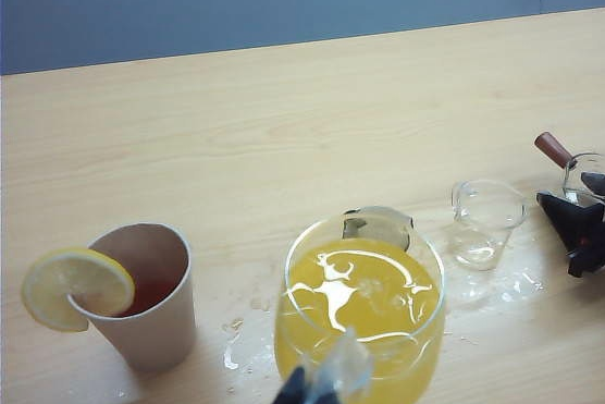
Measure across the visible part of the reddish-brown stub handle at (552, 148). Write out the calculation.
Actual size: about 4.1 cm
Edges: (539, 135), (567, 164)
Size in pixels = sqrt((567 - 539)^2 + (164 - 135)^2) = 40 px
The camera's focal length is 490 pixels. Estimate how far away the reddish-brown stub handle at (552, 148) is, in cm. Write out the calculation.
Distance = focal length * actual size / size in pixels = 490 * 4.1 / 40 = 50.2 cm
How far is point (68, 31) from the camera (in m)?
1.648
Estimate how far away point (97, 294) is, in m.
0.315
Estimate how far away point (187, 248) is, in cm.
33.1
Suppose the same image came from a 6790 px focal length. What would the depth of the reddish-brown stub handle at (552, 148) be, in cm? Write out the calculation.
Distance = focal length * actual size / size in pixels = 6790 * 4.1 / 40 = 696.0 cm
